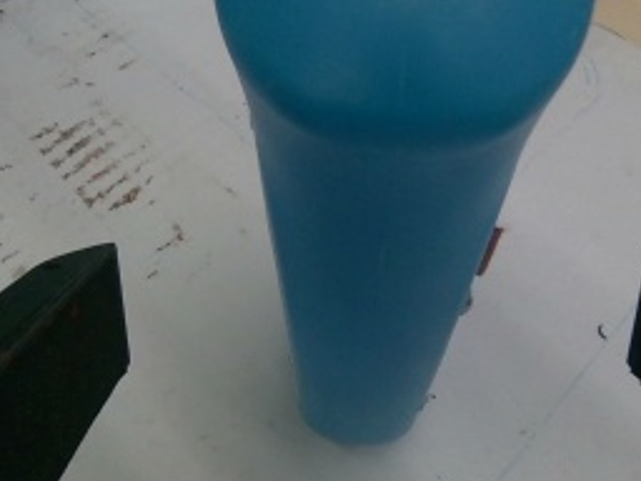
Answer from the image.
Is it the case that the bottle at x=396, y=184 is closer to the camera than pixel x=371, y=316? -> yes
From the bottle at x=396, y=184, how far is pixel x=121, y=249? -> 192 mm
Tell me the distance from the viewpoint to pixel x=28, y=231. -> 244 mm
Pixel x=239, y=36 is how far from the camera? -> 66 mm
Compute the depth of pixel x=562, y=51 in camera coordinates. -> 64 mm
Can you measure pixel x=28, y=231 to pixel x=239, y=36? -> 216 mm
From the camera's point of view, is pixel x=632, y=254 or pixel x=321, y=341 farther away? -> pixel x=632, y=254
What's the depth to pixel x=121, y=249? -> 237 mm
